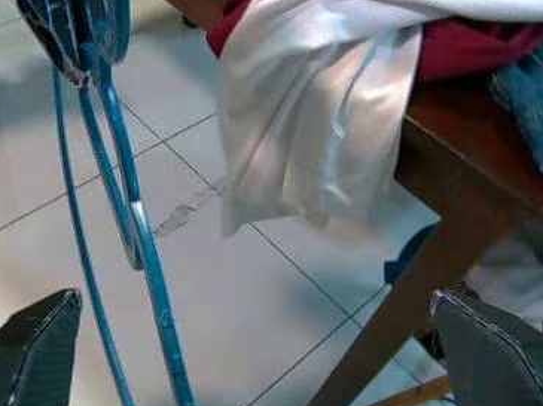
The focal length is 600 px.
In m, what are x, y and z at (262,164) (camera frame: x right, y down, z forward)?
(-0.009, -0.032, 0.492)

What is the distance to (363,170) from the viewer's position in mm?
435

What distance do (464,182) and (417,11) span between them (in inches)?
4.60

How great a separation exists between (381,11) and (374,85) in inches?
1.88

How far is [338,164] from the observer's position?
0.443m

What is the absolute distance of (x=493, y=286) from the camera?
20.12 inches

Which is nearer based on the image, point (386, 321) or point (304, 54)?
point (304, 54)

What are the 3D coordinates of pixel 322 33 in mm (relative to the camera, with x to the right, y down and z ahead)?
(33, -115, 419)

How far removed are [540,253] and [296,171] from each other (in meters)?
0.193

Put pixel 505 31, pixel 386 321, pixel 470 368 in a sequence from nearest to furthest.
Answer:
pixel 470 368
pixel 505 31
pixel 386 321

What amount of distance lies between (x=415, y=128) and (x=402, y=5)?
3.18 inches

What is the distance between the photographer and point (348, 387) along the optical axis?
27.57 inches

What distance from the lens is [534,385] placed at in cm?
8.3

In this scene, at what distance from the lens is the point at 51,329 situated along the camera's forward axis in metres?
0.091

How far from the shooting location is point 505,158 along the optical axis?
40.7 cm

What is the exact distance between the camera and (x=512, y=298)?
0.516m

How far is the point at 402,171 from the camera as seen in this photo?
45.5 cm

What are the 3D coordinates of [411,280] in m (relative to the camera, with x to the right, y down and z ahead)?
(0.118, 0.066, 0.527)

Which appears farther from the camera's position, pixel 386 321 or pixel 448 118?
pixel 386 321

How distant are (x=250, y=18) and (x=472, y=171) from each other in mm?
186

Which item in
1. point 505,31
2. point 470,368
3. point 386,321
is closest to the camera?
point 470,368
